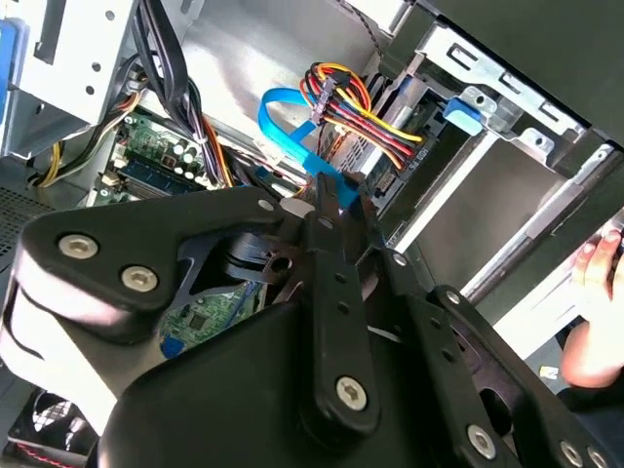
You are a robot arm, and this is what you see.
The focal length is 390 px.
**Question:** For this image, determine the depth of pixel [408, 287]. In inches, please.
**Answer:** 4.6 in

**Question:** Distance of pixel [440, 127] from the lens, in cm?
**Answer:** 17.4 cm

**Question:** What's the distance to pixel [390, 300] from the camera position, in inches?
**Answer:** 4.4 in

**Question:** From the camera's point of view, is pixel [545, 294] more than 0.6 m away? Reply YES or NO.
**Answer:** NO

